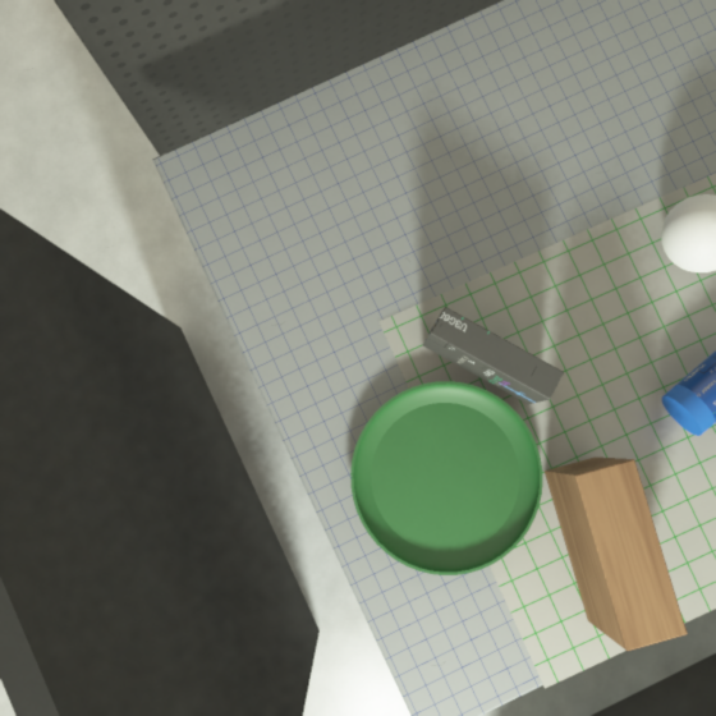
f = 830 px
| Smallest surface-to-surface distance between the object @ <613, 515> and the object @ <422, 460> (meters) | 0.005 m |
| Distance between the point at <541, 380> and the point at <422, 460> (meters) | 0.135 m |
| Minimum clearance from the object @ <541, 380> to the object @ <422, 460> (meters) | 0.009 m |
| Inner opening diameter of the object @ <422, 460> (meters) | 0.160 m |
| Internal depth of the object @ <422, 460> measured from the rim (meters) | 0.012 m |
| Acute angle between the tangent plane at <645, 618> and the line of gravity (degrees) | 90° |
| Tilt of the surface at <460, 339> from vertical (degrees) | 89° |
